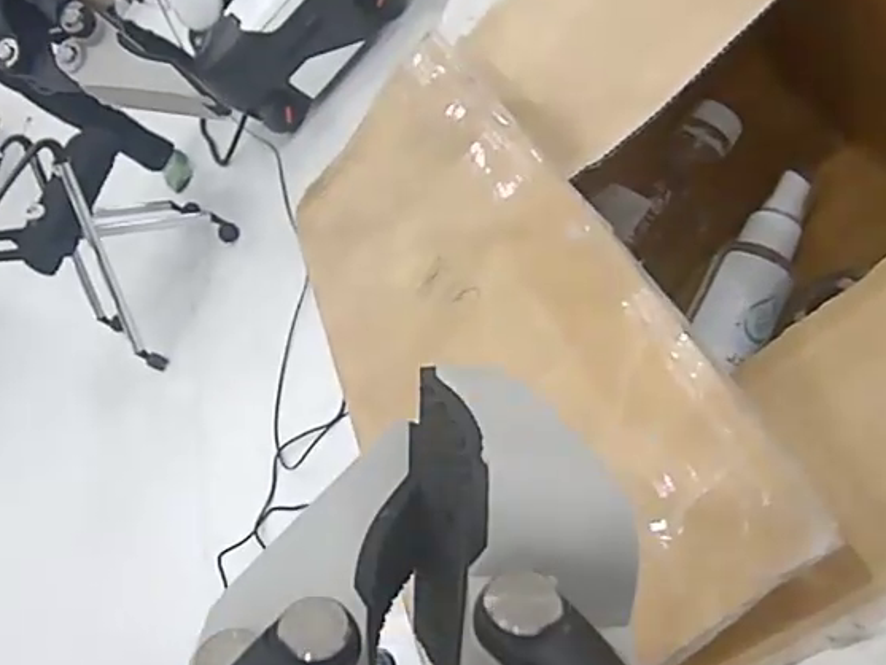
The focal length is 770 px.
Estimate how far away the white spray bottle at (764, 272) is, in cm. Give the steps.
True size ≈ 3.4 cm
Edges: (724, 252), (792, 286)
Size in pixels = √((792 − 724)² + (286 − 252)²) = 76 px
Depth = focal length × true size ÷ size in pixels = 770 × 3.4 ÷ 76 = 34.4 cm
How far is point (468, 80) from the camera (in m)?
0.317
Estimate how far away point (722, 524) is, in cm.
16.0
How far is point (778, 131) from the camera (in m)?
0.370
